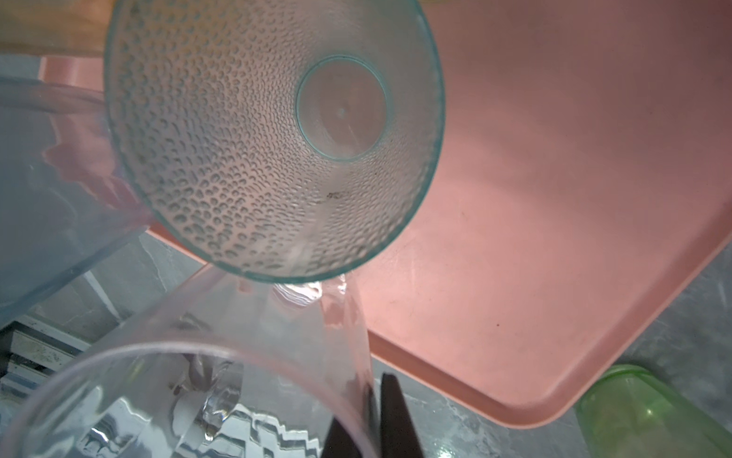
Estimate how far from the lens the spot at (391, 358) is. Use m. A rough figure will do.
0.23m
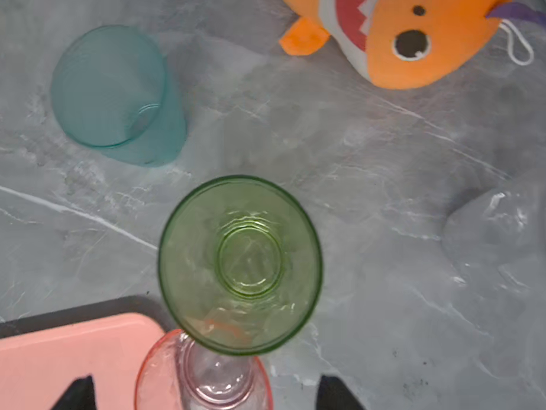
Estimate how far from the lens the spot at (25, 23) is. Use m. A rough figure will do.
0.36m
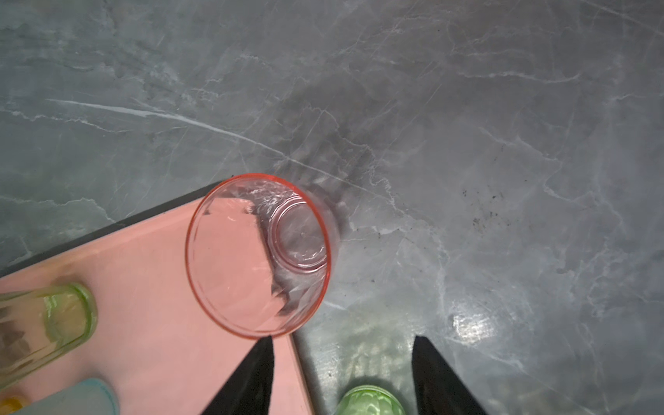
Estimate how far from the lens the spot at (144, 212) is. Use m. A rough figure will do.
0.26m
